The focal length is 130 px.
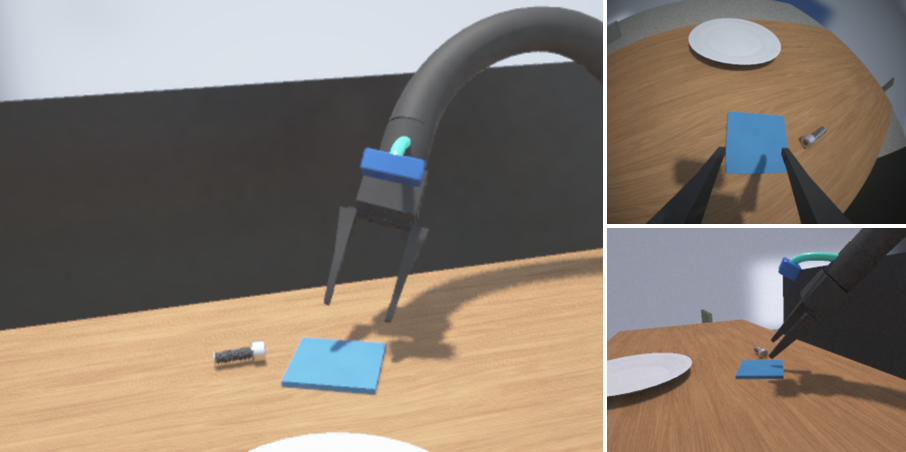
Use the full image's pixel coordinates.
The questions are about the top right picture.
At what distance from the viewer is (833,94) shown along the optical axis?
1.082 ft

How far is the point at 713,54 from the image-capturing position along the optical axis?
270 millimetres

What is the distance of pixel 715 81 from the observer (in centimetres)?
25.2

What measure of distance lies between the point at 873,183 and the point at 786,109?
0.742 metres

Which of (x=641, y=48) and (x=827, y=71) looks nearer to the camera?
(x=641, y=48)

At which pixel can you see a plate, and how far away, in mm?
[734, 41], 327 mm

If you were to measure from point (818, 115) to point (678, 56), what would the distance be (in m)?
0.359

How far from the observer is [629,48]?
240mm

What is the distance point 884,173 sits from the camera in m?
0.440

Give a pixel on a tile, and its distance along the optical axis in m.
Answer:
[754, 144], 0.203 m

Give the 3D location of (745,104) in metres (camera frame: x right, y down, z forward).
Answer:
(-0.021, -0.014, 0.242)

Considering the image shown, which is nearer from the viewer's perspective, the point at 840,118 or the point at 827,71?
the point at 840,118

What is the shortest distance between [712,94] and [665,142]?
0.121 metres

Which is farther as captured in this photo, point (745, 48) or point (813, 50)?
point (813, 50)

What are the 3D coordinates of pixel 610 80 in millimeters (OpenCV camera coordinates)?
(-369, -81, 180)

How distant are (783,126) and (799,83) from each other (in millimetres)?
138

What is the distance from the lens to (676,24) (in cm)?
172.9

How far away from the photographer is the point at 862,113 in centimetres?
33.8

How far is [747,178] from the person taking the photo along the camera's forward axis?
0.181 meters

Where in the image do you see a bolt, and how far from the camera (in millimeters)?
(812,137), 214 millimeters
